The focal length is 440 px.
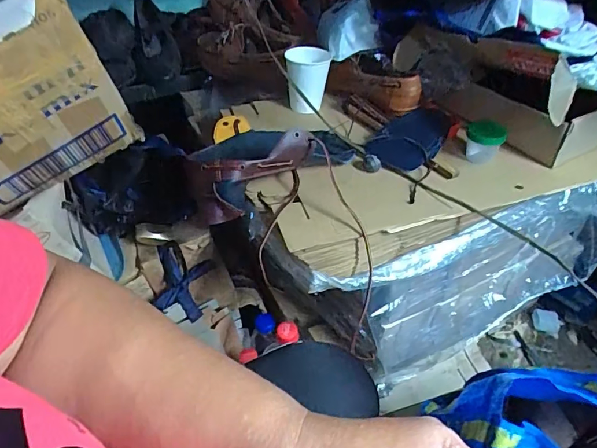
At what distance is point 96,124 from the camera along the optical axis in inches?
20.05

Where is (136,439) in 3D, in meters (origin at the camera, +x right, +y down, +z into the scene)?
(-0.086, 0.114, 0.234)

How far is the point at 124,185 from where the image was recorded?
60.8 centimetres

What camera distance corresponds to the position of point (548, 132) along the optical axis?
57.6 cm

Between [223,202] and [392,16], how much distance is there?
1.204ft

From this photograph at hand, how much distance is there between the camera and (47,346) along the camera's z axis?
0.245m

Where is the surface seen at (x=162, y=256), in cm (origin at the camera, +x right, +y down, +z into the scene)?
(-19.3, 4.6, 62.6)

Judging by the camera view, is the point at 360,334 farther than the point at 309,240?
Yes

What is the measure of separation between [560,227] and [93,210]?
0.658 meters

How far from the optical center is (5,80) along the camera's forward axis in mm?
413

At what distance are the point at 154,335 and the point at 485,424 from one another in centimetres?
33.7

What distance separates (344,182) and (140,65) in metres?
0.562

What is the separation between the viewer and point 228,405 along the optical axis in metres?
0.230

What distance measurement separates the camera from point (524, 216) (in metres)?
0.579

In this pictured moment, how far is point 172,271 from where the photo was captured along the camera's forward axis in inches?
24.76

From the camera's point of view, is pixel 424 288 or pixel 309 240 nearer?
pixel 309 240

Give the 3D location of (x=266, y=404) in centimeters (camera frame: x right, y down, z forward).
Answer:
(-1.7, 9.5, 23.3)

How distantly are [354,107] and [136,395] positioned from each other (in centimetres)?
57.0

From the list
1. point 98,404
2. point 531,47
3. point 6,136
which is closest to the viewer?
point 98,404

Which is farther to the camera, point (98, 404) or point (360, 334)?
point (360, 334)

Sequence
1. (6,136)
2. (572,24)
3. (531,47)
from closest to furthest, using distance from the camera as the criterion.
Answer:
(6,136)
(531,47)
(572,24)

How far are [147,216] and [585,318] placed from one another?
0.904m

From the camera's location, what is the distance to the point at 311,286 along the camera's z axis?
50.9 cm
